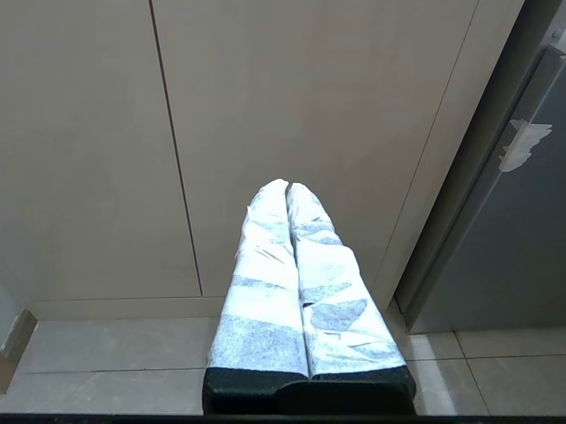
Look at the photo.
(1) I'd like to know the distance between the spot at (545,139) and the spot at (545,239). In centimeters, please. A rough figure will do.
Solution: About 29 centimeters, straight-line.
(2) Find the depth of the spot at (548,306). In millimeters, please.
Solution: The depth is 1059 millimeters.
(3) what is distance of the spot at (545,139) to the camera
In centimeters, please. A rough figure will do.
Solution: Maybe 64 centimeters.
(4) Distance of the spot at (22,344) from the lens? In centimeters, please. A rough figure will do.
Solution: Approximately 106 centimeters.
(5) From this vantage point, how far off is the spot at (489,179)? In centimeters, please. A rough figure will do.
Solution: Approximately 72 centimeters.
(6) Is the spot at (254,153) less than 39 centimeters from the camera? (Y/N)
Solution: N
